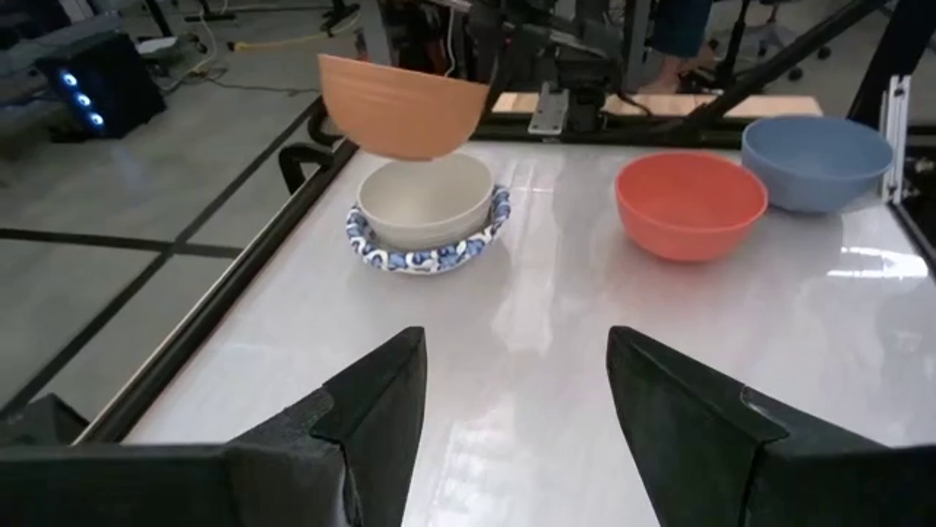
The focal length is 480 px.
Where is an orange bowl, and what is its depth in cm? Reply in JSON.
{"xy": [691, 196], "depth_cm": 60.3}
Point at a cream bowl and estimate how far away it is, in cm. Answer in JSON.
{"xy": [424, 198], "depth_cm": 63.6}
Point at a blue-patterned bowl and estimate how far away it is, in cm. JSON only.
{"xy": [433, 261], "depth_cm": 52.8}
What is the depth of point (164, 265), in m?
2.133
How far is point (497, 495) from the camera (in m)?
0.372
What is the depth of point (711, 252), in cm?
51.2
